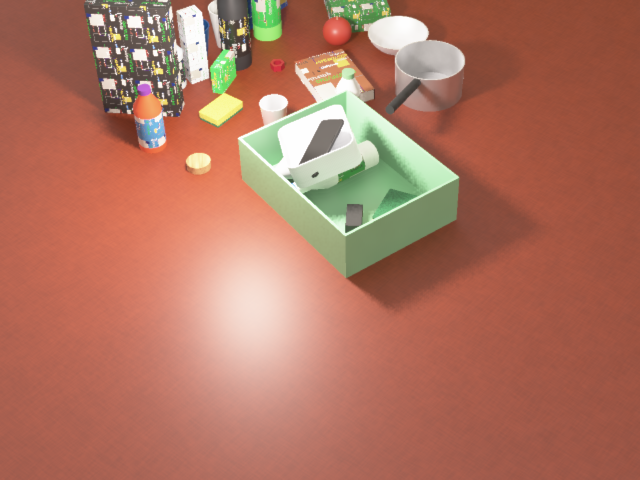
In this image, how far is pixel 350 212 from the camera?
8.180 feet

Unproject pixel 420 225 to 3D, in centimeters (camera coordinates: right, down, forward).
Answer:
(21.4, -3.1, 243.8)

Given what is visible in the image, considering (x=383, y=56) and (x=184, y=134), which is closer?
(x=184, y=134)

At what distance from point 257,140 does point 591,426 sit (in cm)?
97.9

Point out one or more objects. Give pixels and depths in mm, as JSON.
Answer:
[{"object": "bin", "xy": [326, 163], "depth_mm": 2447}, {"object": "box", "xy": [135, 53], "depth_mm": 2691}]

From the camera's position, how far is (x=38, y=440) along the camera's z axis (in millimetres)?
2102

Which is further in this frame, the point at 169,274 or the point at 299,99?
the point at 299,99

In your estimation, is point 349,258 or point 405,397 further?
point 349,258

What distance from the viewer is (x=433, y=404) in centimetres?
213.6

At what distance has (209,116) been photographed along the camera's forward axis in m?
2.764

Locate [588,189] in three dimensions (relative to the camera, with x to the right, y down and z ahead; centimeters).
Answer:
(60.1, -11.3, 256.6)

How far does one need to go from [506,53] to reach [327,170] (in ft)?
2.504

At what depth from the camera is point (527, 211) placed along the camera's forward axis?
99.15 inches

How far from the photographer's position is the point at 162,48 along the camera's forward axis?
2.670 metres

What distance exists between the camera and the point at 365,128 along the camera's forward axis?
2.660 meters

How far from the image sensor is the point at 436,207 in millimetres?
2436

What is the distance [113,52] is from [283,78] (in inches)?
17.64

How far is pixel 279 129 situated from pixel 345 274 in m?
0.416
